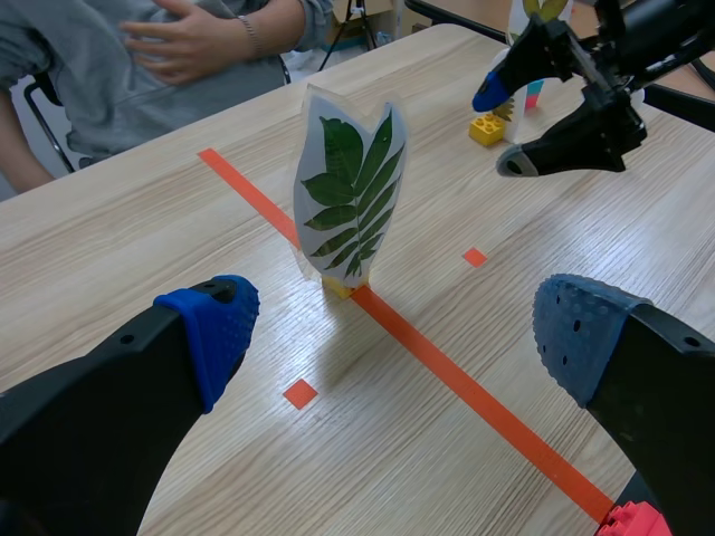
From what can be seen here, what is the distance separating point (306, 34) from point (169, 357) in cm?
82.4

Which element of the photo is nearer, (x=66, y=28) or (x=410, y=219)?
(x=410, y=219)

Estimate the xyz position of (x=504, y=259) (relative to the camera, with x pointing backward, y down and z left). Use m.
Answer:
(-0.440, -0.018, -0.143)

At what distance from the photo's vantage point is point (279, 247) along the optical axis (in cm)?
44.4

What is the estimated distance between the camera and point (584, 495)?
0.999 feet

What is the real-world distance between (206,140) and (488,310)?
15.94 inches

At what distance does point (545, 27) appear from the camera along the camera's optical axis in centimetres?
36.8

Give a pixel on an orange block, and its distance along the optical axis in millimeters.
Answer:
(488,130), 548 millimeters

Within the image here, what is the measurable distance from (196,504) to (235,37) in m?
0.67

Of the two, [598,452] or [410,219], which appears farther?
[410,219]

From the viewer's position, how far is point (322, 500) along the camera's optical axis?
300 mm

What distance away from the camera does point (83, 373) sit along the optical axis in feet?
0.22

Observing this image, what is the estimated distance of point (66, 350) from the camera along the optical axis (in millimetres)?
366

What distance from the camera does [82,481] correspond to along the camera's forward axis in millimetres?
69

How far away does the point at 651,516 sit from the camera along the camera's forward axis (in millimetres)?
271

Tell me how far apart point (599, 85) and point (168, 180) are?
439 millimetres

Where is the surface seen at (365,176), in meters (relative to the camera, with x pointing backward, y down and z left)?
(-0.257, -0.059, -0.003)

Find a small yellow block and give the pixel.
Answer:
(336, 287)

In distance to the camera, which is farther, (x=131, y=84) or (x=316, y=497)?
(x=131, y=84)
